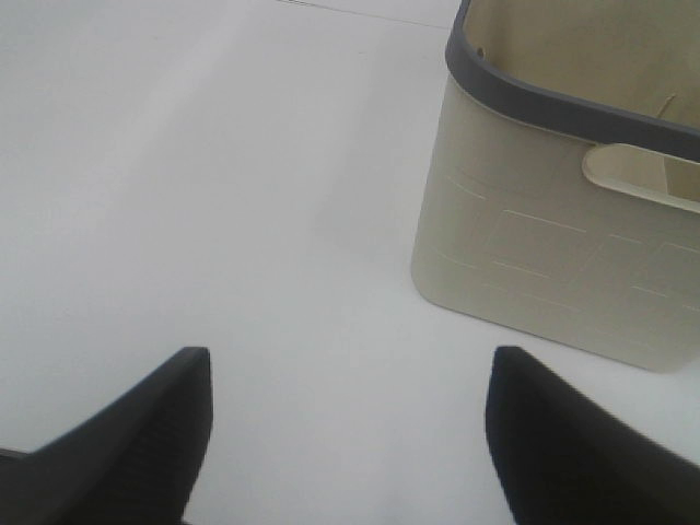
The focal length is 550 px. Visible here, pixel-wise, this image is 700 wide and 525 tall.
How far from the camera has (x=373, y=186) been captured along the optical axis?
1.628ft

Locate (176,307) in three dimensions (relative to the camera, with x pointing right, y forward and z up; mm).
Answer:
(-126, 400, -47)

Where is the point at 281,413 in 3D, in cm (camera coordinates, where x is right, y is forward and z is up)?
(-4.5, 35.7, -11.1)

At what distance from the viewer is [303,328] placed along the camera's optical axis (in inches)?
15.68

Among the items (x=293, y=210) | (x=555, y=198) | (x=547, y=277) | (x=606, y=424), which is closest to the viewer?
(x=606, y=424)

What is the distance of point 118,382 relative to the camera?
0.361 metres

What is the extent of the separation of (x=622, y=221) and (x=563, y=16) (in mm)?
358

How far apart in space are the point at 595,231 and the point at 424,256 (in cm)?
11.9

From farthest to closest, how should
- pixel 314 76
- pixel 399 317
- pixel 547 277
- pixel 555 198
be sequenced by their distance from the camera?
pixel 314 76
pixel 399 317
pixel 547 277
pixel 555 198

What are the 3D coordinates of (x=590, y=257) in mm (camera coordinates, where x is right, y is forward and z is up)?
(140, 321, -8)

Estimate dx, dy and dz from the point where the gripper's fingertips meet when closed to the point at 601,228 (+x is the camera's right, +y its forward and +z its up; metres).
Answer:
(0.135, 0.178, 0.040)

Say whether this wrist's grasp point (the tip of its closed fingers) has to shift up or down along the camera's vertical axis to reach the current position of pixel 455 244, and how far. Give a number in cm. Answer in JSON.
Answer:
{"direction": "up", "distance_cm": 3.1}

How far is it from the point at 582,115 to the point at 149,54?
1.634 feet

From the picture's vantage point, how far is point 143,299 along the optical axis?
40.2 cm

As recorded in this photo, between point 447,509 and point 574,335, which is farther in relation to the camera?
point 574,335

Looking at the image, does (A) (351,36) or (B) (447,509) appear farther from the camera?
(A) (351,36)

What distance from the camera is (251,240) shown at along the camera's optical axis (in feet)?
1.460

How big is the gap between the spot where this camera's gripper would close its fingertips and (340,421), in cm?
25.2

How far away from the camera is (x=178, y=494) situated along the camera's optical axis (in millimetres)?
101

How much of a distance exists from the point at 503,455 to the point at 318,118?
474 mm

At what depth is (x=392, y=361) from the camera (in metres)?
0.387

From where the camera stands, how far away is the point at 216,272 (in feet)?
1.385

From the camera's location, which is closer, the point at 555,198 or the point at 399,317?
the point at 555,198

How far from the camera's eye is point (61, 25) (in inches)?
24.30

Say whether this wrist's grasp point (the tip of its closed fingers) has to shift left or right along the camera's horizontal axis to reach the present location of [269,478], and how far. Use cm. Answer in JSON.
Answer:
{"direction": "left", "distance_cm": 4.9}

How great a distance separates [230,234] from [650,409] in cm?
33.5

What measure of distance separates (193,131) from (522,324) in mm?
343
